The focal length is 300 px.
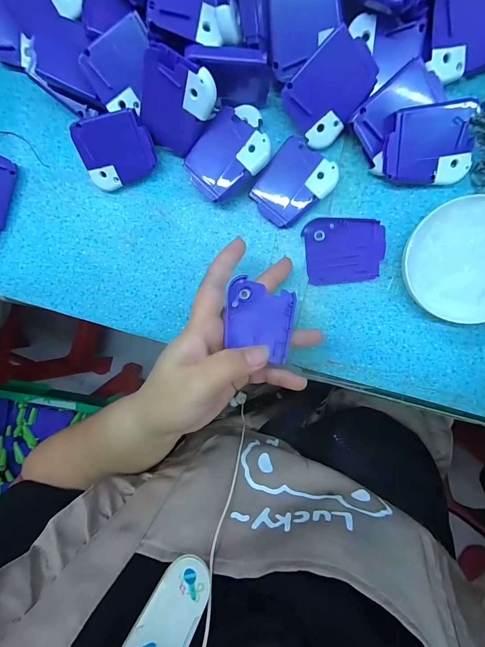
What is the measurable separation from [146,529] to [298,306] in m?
0.202

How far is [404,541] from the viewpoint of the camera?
0.219 m

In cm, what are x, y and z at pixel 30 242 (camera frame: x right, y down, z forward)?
(-20.6, -7.9, 29.2)

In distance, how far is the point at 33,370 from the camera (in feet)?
2.698

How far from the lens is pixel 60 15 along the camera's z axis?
232 millimetres

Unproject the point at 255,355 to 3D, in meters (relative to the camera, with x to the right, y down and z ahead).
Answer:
(0.009, 0.021, 0.192)

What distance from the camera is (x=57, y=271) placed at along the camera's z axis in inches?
11.53

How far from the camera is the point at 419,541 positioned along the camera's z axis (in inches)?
9.12

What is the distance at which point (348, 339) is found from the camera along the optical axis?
26.0 centimetres

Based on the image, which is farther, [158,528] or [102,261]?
[102,261]

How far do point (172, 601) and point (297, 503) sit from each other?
11.2 cm

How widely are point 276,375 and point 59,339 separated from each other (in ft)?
2.800

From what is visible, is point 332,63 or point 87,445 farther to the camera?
point 87,445

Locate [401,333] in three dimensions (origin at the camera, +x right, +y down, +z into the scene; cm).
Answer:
(13.4, 0.8, 25.2)

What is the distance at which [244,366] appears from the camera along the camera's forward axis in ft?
0.609

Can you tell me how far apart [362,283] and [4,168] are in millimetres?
335

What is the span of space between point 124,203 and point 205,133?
0.321 ft

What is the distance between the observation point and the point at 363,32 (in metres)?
0.212

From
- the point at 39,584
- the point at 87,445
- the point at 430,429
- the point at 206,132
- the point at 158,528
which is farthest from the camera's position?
the point at 430,429

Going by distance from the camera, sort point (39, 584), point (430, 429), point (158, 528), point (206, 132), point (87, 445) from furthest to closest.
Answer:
point (430, 429)
point (87, 445)
point (206, 132)
point (158, 528)
point (39, 584)

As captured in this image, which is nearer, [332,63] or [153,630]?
[153,630]

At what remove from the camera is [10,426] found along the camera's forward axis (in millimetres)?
620

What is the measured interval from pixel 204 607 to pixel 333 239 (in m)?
0.252
